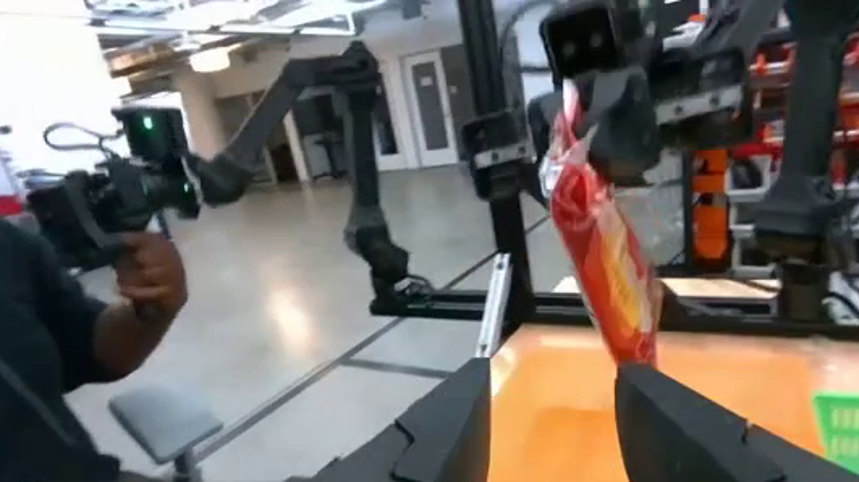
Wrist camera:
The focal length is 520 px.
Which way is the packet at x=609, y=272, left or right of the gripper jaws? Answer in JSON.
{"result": "right"}

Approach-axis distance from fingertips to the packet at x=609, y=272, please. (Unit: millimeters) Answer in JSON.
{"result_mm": 112}

